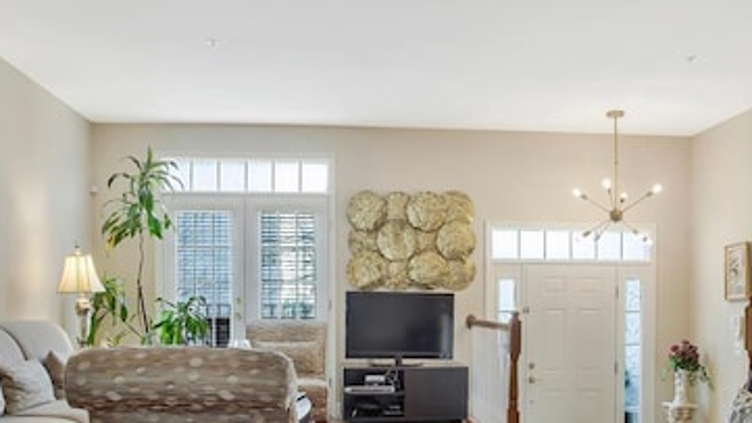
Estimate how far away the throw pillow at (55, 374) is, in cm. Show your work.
Opposite edges: (47, 353), (63, 396)
Physical size ≈ 30.5 cm
Apparent size = √((63 − 47)² + (396 − 353)²) = 46 px
Focal length ≈ 810 px
Distance = focal length × physical size / apparent size = 810 × 30.5 / 46 = 537.1 cm
